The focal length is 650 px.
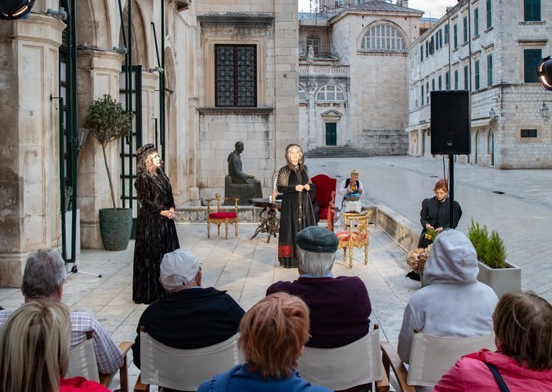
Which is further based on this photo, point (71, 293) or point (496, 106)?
point (496, 106)

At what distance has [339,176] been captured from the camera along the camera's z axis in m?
28.4

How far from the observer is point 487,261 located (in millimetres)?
6282

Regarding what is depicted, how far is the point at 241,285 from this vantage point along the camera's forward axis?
8.03m

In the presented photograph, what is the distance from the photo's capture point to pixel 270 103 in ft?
60.8

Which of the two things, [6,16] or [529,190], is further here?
[529,190]

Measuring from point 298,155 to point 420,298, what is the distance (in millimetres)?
5601

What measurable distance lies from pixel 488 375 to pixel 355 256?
778 cm

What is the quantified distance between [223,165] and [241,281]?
10.6m

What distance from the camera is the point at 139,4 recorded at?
506 inches

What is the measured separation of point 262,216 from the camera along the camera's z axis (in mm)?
12617

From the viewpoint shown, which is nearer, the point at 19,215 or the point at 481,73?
the point at 19,215

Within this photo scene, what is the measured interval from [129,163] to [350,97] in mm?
46289

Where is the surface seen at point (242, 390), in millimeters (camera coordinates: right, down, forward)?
(-113, 661, 2218)

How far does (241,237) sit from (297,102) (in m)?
7.21

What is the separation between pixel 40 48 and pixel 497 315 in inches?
267

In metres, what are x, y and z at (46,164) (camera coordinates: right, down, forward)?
(-2.80, -0.39, 7.95)

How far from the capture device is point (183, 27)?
17432mm

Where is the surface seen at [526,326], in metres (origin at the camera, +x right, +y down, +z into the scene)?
(0.90, 0.47, 2.33)

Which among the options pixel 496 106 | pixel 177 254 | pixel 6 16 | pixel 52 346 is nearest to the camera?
pixel 52 346

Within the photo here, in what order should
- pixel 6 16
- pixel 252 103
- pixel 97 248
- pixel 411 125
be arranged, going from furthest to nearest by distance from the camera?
1. pixel 411 125
2. pixel 252 103
3. pixel 97 248
4. pixel 6 16

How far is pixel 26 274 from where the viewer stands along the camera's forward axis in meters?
3.52

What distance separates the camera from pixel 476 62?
127 ft
